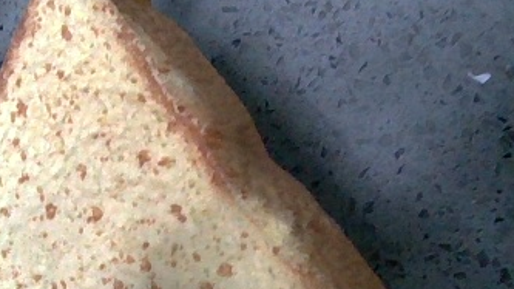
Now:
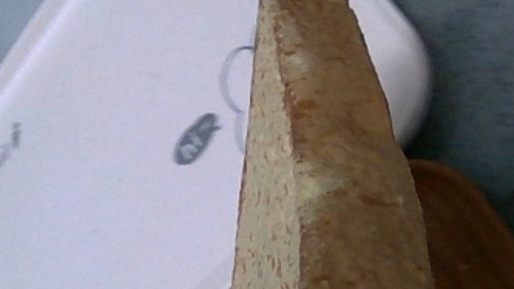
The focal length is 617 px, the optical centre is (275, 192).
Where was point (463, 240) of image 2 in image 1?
hidden
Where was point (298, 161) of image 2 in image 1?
moved
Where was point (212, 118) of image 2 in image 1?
out of view
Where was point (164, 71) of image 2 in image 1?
out of view
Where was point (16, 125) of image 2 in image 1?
out of view
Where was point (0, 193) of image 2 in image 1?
out of view
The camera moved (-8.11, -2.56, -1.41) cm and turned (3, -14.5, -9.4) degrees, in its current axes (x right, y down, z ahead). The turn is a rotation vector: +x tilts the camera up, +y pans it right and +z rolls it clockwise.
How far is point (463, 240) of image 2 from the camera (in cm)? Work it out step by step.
In image 1: hidden, so can't triangulate
Estimated depth ≈ 19.5 cm
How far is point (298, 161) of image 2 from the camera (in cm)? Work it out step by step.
In image 1: it moved, so can't triangulate
Estimated depth ≈ 8.1 cm
